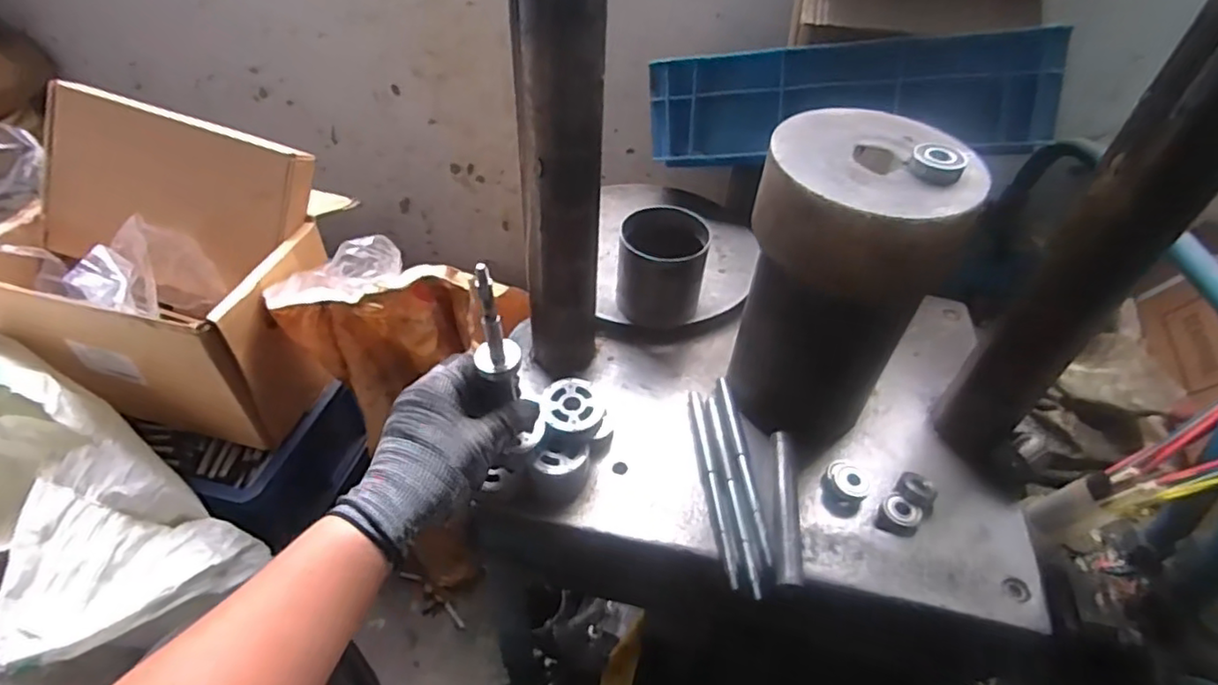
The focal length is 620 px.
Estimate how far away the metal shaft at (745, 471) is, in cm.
54.6
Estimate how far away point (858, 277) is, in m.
0.459
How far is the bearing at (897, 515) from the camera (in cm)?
52.7
